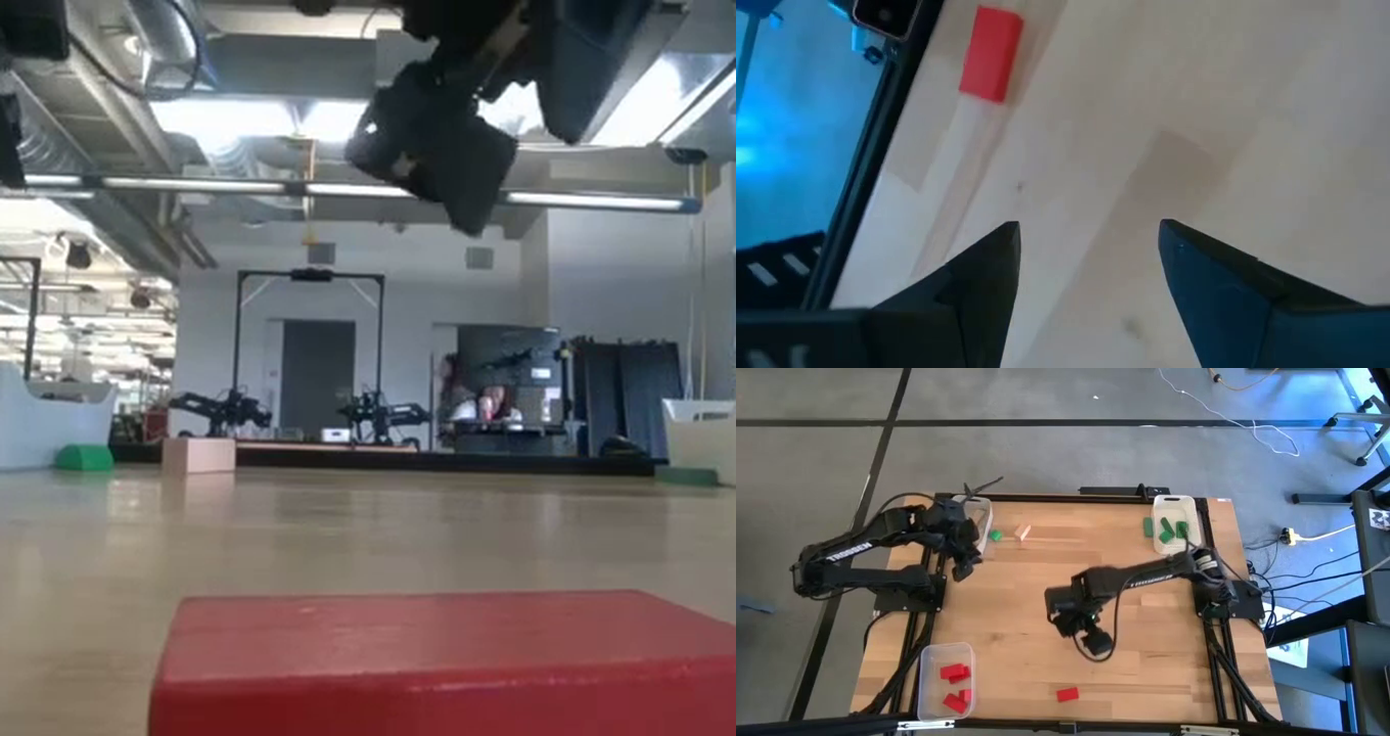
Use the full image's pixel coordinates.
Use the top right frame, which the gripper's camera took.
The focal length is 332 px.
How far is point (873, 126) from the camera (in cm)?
29.2
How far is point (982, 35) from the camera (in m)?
0.239
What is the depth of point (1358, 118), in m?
0.176
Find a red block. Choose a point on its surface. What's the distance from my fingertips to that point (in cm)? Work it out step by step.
Where the fingertips would meet: pixel (1094, 237), depth ≈ 10.9 cm
Red block: pixel (990, 53), depth ≈ 23.8 cm
Forward = object depth - fingertip depth = 23.8 - 10.9 = 12.9 cm
Right of the fingertips ≈ -6.3 cm
Down from the fingertips ≈ -11.1 cm
Distance = √(forward² + right² + down²) = √(12.9² + (-6.3)² + (-11.1)²) = 18.1 cm
